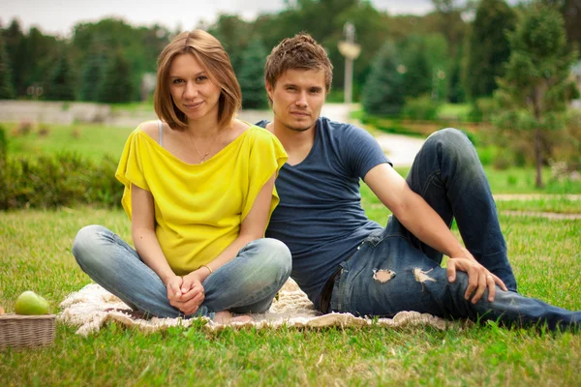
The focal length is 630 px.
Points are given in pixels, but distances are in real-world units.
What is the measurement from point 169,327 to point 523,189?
33.9 ft

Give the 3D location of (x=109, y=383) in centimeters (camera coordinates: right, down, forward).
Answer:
(-63, 66, 220)

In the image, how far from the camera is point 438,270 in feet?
9.64

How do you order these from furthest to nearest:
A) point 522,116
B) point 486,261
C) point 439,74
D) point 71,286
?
1. point 439,74
2. point 522,116
3. point 71,286
4. point 486,261

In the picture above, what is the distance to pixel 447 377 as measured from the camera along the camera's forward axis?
224cm

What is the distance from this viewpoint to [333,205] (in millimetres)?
3314

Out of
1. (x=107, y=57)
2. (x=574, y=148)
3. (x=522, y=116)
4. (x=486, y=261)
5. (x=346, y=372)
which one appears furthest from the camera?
(x=107, y=57)

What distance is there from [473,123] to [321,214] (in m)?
31.7

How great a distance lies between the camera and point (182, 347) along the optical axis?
2.58 m

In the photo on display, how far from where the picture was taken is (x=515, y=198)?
9.50 m

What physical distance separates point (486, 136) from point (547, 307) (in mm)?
15611

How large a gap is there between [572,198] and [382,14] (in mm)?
71136

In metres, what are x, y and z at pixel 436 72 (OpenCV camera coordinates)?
(11.27, -9.40, 49.06)

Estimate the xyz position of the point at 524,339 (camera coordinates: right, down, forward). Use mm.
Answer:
(949, 592, 2576)

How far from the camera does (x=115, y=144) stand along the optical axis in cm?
2280

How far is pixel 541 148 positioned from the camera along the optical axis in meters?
13.9

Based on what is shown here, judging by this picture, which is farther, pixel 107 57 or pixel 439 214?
pixel 107 57

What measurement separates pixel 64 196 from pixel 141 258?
5053mm

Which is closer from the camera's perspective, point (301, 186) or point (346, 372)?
point (346, 372)

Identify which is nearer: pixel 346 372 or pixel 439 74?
pixel 346 372

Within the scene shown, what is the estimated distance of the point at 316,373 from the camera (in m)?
2.37

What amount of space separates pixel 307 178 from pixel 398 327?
0.89 meters

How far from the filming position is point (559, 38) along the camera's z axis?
12.1 meters
